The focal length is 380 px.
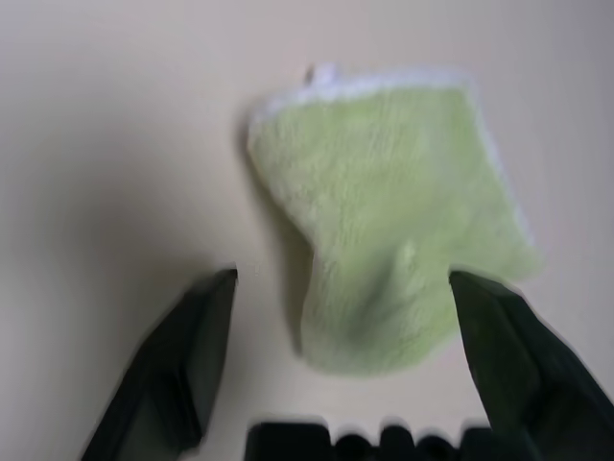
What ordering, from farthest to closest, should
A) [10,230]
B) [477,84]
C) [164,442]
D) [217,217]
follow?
[477,84], [217,217], [10,230], [164,442]

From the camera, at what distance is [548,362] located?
0.076 meters

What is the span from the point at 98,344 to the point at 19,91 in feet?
0.307

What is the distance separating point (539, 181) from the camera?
426 mm

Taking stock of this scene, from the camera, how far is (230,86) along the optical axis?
0.601 feet

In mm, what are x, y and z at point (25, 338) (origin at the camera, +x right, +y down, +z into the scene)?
(-95, 35, 126)

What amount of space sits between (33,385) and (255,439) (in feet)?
0.353

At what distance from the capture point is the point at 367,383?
0.228m

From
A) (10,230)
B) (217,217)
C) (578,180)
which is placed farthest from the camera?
(578,180)

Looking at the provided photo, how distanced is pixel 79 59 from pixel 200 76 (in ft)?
0.162

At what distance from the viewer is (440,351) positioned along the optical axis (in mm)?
278

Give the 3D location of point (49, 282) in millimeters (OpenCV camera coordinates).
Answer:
(-90, 16, 132)

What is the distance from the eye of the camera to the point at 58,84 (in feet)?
0.451

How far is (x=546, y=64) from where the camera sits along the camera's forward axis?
18.50 inches

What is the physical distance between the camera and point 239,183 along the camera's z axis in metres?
0.182

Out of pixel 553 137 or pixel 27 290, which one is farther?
pixel 553 137

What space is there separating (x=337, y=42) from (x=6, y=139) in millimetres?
182

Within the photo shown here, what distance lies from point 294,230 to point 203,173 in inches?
2.17

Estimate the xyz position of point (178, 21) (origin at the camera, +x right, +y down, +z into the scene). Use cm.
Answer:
(-5.8, -9.6, 16.9)

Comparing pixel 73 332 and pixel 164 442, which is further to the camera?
pixel 73 332

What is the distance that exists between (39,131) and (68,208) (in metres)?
0.029

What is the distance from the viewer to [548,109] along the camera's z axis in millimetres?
461

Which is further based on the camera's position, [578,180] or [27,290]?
[578,180]
